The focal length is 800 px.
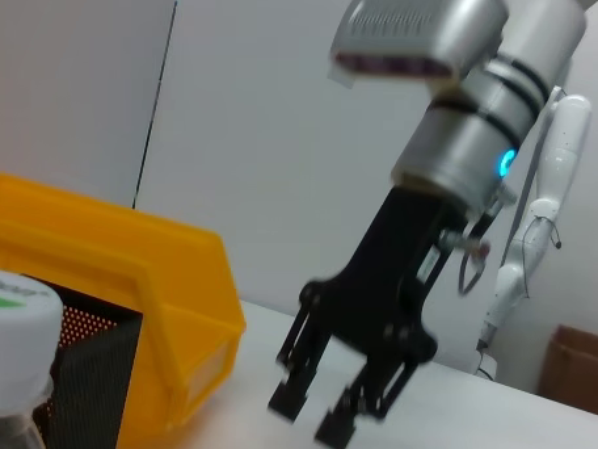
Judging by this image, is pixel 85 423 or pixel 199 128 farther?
pixel 199 128

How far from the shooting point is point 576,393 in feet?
8.099

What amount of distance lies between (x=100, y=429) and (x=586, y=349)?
245.8 centimetres

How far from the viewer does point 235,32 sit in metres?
0.862

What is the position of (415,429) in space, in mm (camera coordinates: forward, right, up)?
(622, 89, -158)

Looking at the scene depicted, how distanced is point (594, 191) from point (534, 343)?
0.538 metres

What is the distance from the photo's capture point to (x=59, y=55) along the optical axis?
0.687m

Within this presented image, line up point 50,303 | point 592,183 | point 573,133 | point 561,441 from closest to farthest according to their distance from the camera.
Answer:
point 50,303 → point 561,441 → point 573,133 → point 592,183

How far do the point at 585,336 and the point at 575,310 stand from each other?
3.84 inches

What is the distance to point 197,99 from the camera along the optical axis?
0.882m

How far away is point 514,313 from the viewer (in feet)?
8.992

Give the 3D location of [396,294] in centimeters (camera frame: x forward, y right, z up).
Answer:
(43.9, 5.3, -3.8)

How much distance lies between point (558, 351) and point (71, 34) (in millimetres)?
2165

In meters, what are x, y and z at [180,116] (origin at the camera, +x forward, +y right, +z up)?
(0.891, -0.133, 0.122)

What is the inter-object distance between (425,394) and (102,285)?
0.367m

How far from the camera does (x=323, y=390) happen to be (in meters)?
0.657

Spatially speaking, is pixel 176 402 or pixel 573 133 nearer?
pixel 176 402

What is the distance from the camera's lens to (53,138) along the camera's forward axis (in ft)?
2.344

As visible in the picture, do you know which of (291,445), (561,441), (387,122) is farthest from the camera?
(387,122)

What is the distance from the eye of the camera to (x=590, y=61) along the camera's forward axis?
257.6cm

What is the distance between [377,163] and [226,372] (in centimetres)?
35.3

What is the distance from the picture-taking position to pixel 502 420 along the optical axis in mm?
697

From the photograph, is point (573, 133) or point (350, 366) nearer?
point (350, 366)
